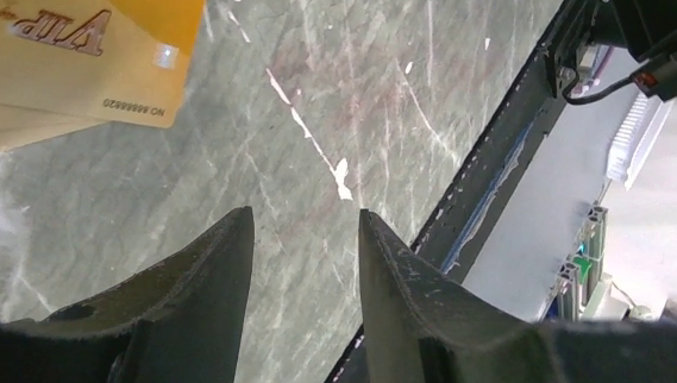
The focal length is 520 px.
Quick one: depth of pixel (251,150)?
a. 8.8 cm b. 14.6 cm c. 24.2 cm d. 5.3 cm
c
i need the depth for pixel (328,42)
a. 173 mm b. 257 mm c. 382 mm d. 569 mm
b
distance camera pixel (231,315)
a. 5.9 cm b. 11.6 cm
b
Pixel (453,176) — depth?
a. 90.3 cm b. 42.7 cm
b
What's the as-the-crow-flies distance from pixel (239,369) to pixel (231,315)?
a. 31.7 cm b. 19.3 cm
b
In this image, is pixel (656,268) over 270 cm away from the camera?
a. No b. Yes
a
